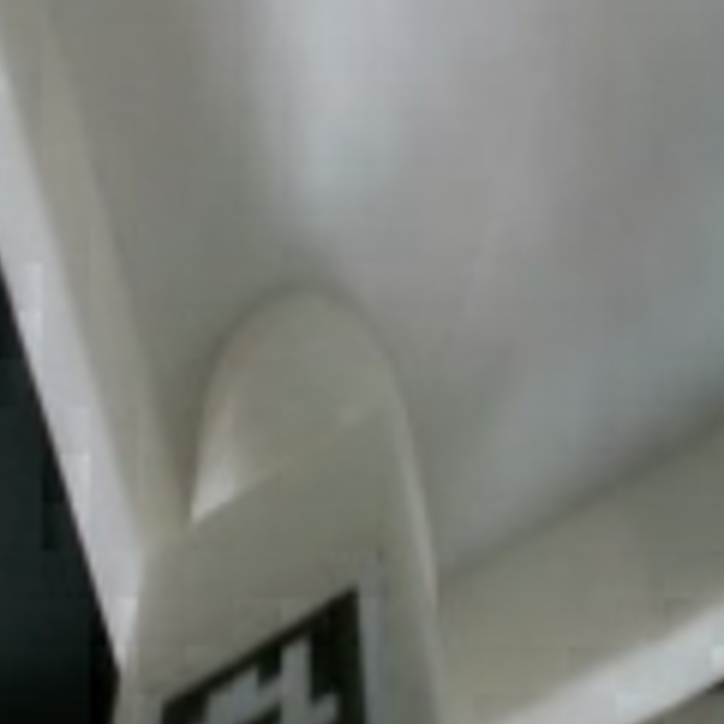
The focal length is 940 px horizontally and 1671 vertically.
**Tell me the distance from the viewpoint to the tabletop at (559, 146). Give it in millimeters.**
143 mm

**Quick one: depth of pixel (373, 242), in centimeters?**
14.3 cm

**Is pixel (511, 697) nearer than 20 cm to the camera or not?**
yes

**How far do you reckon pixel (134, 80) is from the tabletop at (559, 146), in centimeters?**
6.3 cm

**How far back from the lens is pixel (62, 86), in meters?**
0.133 m

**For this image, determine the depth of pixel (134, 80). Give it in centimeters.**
13.6 cm

